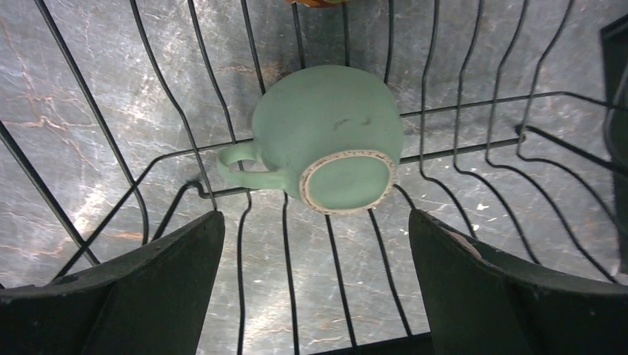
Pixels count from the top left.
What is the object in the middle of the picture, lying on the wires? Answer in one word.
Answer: Mug
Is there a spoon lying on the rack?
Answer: No, no spoon is visible.
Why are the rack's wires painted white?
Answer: The rack's wires are black, not white.
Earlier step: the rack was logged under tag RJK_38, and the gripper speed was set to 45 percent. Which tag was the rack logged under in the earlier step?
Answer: RJK_38
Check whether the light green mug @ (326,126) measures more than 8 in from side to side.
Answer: No.
